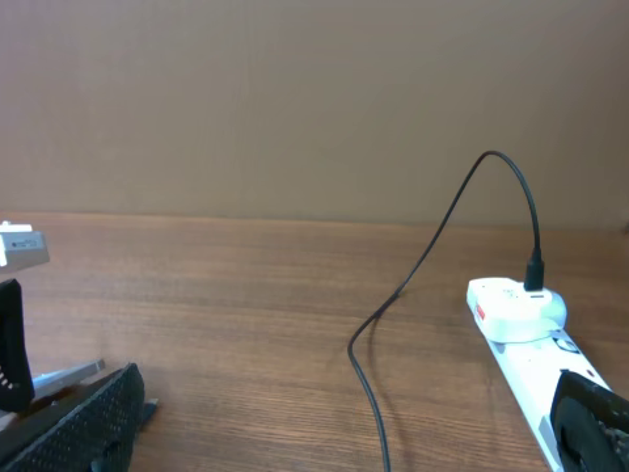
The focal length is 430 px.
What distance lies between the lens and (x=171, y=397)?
345 millimetres

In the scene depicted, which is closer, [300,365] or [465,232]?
[300,365]

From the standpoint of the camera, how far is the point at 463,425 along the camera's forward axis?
0.978ft

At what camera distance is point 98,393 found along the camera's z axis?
0.269 feet

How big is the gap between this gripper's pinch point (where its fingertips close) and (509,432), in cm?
25.6

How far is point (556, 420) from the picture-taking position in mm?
90

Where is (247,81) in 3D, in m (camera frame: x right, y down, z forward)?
(-0.091, -0.212, 0.592)

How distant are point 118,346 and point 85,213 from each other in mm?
411

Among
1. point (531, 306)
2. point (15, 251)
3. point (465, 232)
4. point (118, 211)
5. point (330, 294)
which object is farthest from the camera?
point (118, 211)

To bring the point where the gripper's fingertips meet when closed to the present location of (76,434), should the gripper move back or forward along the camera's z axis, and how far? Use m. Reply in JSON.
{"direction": "back", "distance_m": 0.019}

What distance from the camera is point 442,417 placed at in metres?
0.305

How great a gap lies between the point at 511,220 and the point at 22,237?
22.44 inches

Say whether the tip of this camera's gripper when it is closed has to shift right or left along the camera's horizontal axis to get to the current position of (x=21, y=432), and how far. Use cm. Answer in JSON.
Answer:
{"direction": "left", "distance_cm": 5.2}

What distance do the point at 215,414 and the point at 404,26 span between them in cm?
47.8

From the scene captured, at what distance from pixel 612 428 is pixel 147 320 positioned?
1.429ft

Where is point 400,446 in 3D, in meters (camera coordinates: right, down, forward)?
(0.059, 0.144, 0.287)

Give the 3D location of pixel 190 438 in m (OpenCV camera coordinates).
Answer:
(-0.087, 0.143, 0.308)

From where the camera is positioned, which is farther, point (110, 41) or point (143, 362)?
point (110, 41)

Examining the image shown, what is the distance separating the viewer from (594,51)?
48.7 centimetres

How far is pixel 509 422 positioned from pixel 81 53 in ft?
2.271

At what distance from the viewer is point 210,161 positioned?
656mm

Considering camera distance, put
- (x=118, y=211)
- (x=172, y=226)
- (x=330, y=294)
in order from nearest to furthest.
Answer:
1. (x=330, y=294)
2. (x=172, y=226)
3. (x=118, y=211)

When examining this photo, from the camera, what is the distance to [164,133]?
650mm

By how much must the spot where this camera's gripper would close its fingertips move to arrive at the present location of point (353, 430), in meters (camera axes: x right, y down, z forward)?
(0.021, 0.104, 0.207)

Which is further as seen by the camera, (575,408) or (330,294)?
(330,294)

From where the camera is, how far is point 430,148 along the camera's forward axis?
0.579 metres

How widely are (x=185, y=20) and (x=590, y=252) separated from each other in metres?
0.608
